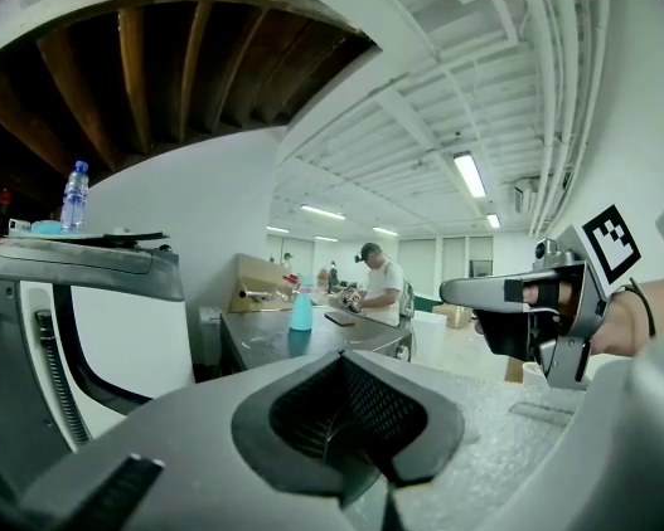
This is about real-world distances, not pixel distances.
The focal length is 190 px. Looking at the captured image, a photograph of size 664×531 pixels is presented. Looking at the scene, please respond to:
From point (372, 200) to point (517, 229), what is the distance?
4.288 metres

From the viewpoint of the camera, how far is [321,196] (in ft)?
13.161

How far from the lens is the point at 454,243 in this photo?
17.165ft

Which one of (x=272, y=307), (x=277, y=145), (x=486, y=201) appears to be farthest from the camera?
(x=486, y=201)

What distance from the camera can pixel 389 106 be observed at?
1.221m

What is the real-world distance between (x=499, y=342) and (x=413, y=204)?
426.4 centimetres

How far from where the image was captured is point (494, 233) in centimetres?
437.1

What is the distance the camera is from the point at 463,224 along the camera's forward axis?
14.416 feet

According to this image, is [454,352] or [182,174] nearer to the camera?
[182,174]

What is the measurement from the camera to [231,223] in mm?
1577

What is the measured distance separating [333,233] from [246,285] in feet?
14.005

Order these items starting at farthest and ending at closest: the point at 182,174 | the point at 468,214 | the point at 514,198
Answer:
1. the point at 468,214
2. the point at 514,198
3. the point at 182,174

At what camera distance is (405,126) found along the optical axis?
4.758 feet

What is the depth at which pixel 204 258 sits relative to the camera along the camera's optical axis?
143.8cm

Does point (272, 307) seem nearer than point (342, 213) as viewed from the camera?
Yes

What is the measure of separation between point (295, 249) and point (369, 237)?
233.6 centimetres

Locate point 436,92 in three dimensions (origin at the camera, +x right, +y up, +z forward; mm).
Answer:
(906, 1511, 1142)

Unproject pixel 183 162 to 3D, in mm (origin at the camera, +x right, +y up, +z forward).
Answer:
(-1216, 808, 1196)

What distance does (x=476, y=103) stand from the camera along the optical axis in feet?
3.600

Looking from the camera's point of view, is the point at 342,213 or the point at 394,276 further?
the point at 342,213

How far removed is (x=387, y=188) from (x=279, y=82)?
2668mm

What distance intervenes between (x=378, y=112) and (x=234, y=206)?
1686 millimetres

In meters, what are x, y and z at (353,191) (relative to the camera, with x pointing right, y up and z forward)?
(0.418, 1.462, 3.572)
